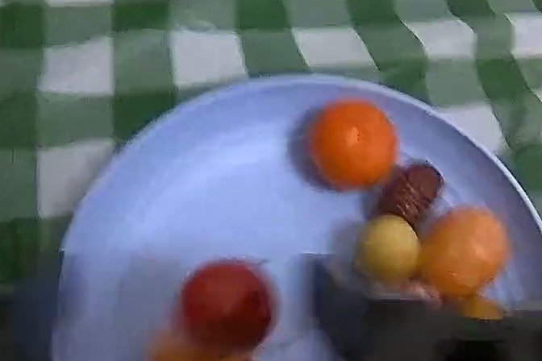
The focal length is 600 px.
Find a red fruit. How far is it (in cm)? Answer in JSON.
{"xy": [227, 305], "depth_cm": 18.3}
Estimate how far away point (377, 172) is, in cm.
23.3
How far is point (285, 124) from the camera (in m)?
0.25
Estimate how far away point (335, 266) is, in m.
0.23
